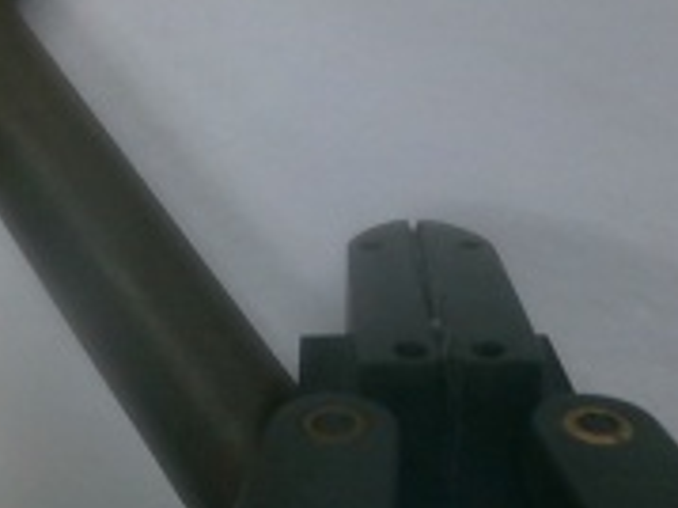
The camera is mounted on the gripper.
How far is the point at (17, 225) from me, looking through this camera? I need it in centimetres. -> 9.6 cm
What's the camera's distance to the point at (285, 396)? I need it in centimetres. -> 8.4 cm
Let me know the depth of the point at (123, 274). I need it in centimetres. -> 8.8 cm
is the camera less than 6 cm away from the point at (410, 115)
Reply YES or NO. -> NO
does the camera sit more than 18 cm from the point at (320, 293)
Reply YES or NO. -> NO
